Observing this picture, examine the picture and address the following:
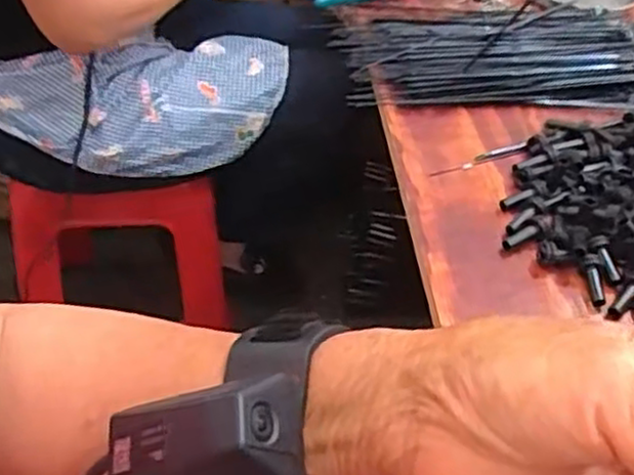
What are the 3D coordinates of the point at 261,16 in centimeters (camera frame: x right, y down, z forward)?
(-7.9, -31.3, 104.0)

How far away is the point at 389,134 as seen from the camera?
673 millimetres

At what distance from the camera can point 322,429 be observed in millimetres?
242

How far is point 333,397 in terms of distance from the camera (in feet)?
0.794

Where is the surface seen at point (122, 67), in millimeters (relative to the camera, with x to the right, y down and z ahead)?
(-245, -215, 919)

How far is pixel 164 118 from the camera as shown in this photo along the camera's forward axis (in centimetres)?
92.1

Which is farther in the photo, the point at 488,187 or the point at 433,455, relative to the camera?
the point at 488,187

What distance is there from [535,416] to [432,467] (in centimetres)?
4.2

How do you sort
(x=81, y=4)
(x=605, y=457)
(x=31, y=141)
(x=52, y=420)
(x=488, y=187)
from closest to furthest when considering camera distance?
(x=605, y=457), (x=52, y=420), (x=488, y=187), (x=81, y=4), (x=31, y=141)

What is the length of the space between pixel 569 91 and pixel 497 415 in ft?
1.920

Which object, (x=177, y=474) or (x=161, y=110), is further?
(x=161, y=110)

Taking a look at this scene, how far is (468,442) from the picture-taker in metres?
0.214

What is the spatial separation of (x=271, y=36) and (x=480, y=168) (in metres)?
0.470

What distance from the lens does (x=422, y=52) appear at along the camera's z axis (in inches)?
29.18

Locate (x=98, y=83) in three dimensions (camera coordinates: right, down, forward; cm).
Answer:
(-26.8, -19.0, 89.7)

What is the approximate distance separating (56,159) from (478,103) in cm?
53.2

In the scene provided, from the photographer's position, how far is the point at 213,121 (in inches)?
36.94

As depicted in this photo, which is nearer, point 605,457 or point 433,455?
point 605,457

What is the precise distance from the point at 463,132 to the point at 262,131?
0.351m

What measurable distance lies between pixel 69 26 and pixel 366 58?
0.329 metres

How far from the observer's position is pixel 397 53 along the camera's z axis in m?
0.737

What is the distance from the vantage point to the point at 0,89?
2.861ft

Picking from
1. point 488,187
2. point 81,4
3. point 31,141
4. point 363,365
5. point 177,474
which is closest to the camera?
point 177,474
